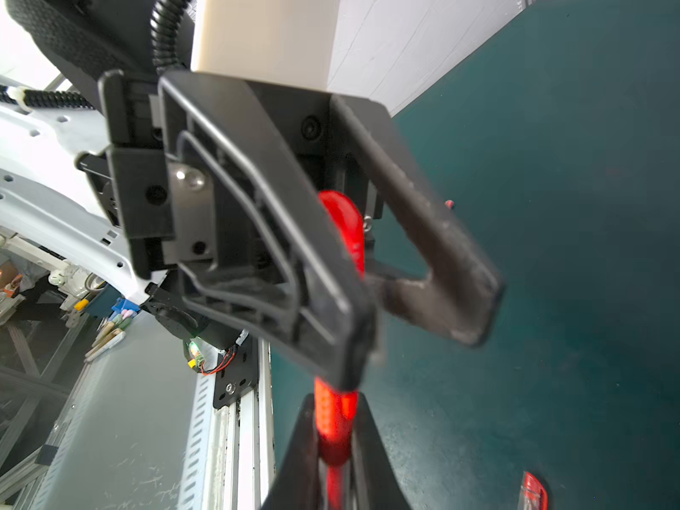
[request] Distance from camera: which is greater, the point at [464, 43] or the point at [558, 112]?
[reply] point at [464, 43]
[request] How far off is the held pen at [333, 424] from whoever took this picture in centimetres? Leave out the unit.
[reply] 7.5
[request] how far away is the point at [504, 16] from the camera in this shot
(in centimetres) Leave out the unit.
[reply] 59.0
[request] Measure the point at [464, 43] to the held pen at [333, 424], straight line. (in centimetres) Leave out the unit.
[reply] 74.5
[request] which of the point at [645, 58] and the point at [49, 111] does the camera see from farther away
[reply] point at [645, 58]
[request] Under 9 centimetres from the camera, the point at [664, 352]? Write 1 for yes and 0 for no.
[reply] 0
